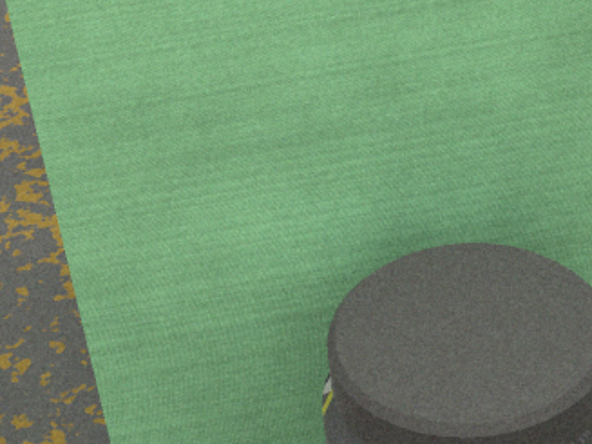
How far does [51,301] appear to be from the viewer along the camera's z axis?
63.2cm

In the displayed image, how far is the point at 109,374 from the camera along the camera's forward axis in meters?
0.434

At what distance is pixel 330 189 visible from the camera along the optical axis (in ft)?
1.345

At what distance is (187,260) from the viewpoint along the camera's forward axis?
16.38 inches

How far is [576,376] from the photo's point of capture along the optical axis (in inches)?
14.86

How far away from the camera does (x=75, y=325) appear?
0.621m

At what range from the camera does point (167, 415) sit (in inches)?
17.52

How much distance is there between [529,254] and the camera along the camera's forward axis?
410 millimetres
